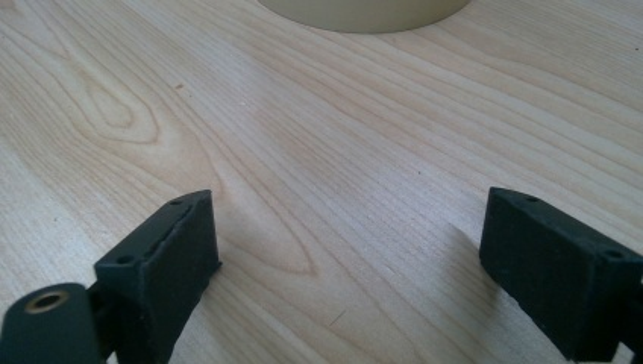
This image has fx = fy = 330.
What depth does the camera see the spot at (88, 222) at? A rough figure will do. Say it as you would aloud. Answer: eleven centimetres
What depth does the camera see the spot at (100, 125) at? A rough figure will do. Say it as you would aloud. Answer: thirteen centimetres
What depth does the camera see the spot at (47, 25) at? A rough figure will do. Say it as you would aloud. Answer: fifteen centimetres
